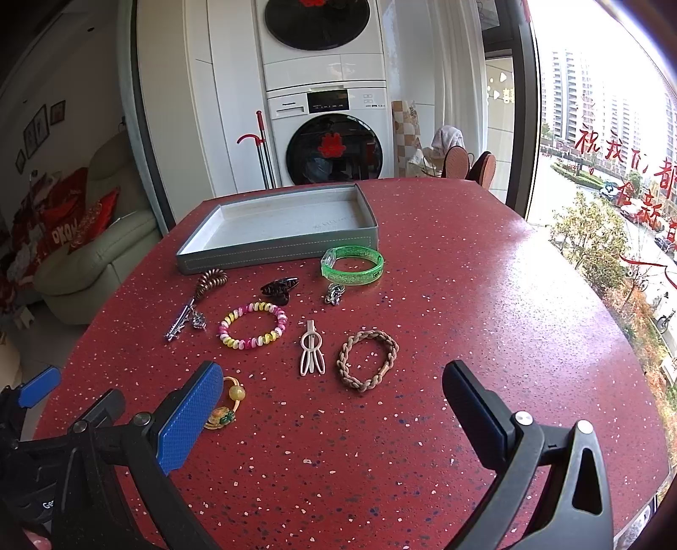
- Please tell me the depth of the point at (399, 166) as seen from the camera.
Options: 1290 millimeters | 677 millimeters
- 1290 millimeters
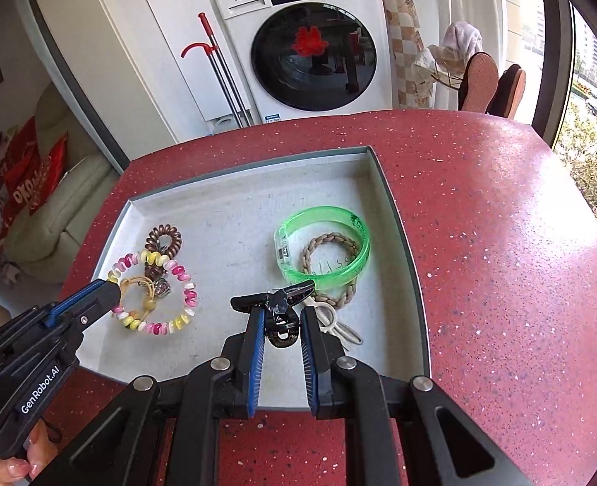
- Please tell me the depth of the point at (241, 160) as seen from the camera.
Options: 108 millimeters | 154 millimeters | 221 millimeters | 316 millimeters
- 316 millimeters
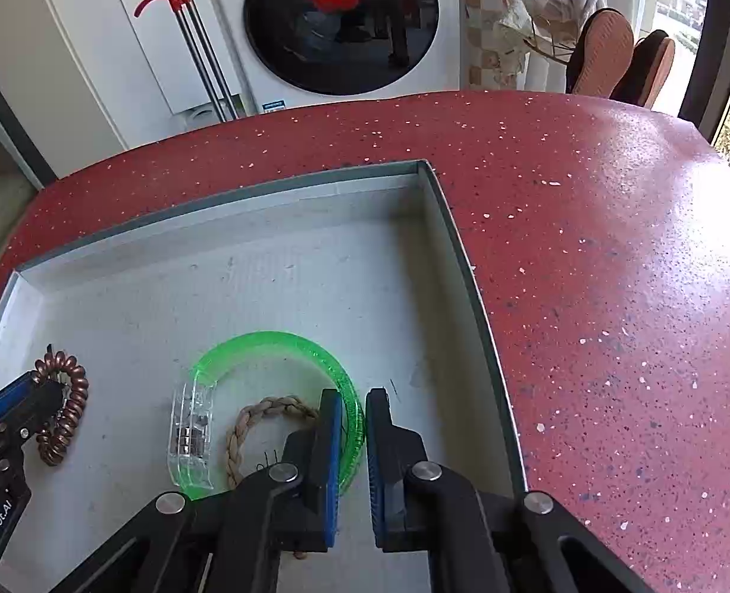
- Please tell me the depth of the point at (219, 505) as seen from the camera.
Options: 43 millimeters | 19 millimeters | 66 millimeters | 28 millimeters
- 66 millimeters
